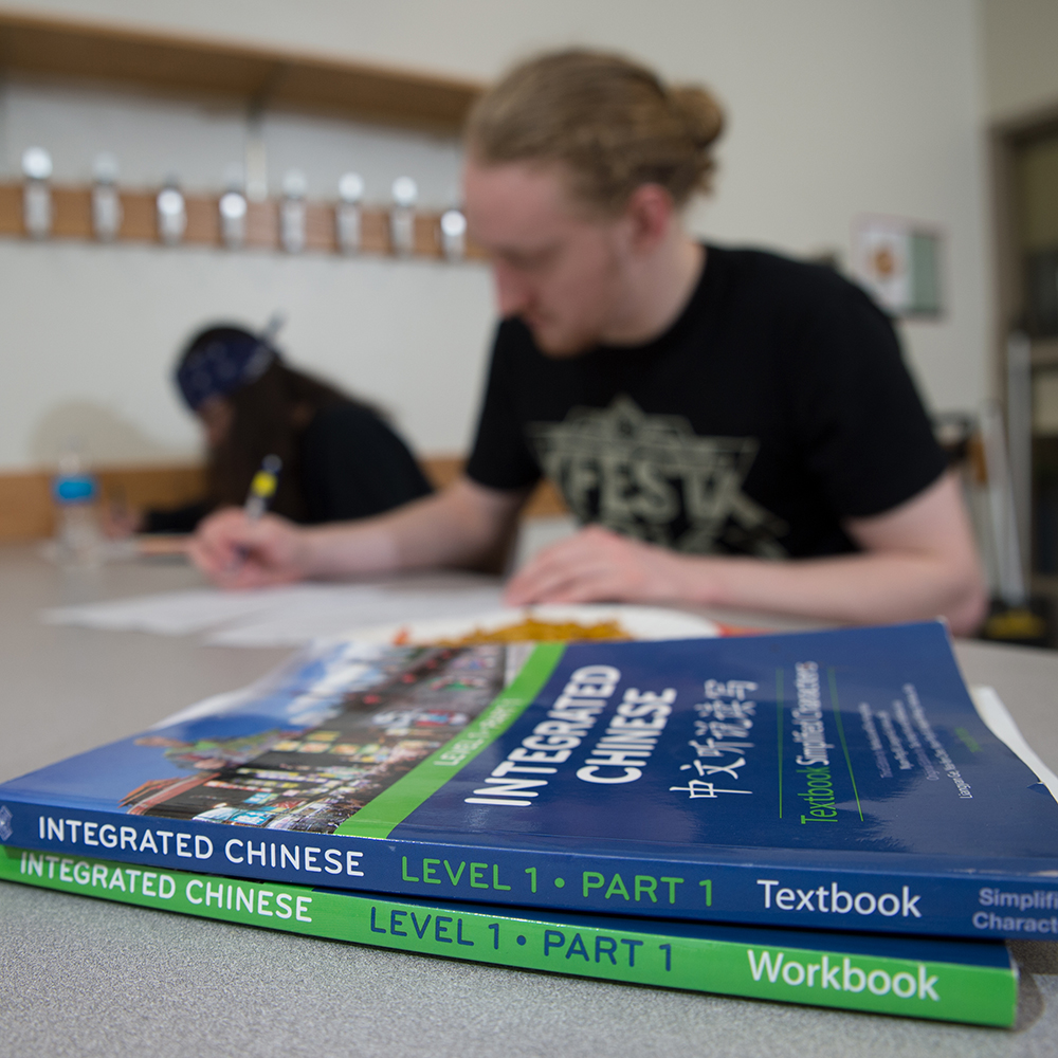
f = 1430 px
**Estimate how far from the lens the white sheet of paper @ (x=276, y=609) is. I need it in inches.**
~40.5 in

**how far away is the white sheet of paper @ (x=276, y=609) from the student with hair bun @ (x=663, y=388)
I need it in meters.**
~0.358 m

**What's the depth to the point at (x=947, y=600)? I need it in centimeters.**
~100.8 cm

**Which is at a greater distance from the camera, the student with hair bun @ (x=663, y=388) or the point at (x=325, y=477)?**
The point at (x=325, y=477)

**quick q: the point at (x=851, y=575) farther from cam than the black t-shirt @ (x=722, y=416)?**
No

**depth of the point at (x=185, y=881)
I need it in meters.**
~0.600 m

